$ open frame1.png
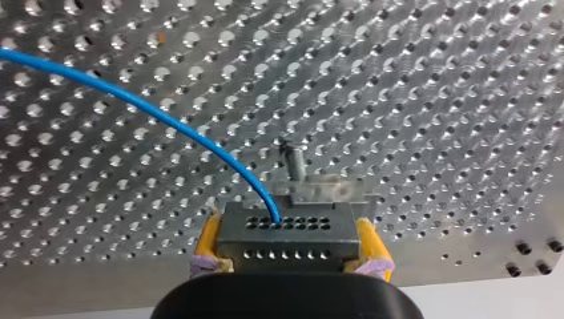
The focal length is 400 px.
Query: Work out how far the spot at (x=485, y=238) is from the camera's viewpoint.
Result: It's about 35.2 centimeters away.
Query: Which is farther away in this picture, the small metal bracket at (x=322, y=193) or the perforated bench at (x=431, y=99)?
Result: The perforated bench, it's more distant.
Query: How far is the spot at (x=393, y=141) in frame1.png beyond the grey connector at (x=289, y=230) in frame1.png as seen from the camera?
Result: By about 16.7 centimeters.
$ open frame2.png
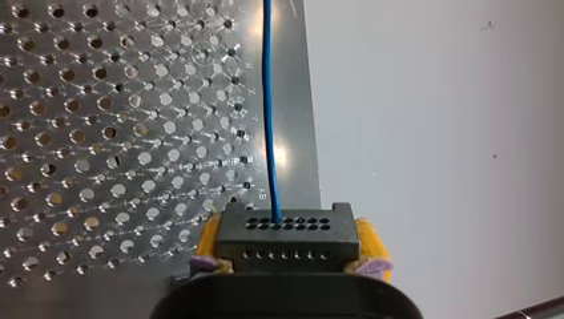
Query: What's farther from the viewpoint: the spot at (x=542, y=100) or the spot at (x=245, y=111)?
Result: The spot at (x=542, y=100), by depth.
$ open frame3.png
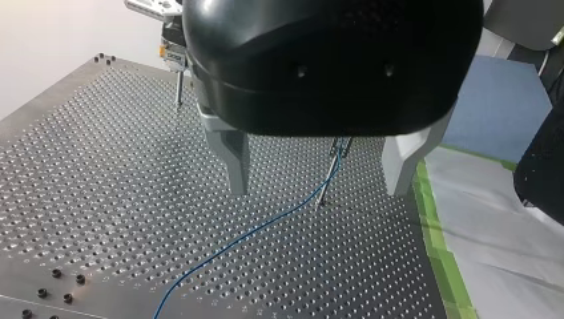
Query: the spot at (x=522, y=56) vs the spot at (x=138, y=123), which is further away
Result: That would be the spot at (x=522, y=56).
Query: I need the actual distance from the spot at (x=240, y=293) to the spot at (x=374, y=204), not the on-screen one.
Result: Straight line: 35.1 centimeters.
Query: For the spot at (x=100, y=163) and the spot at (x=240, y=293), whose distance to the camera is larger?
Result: The spot at (x=100, y=163) is deeper.
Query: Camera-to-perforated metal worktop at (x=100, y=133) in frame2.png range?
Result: That's 27.2 centimeters.
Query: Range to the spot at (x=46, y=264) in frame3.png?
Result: About 50.7 centimeters.
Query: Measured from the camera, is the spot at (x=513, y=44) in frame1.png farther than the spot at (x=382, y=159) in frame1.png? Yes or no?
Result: no
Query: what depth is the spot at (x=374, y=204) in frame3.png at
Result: Depth: 78.6 centimeters.
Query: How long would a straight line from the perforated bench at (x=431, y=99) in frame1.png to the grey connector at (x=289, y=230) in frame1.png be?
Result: Straight line: 18.9 centimeters.
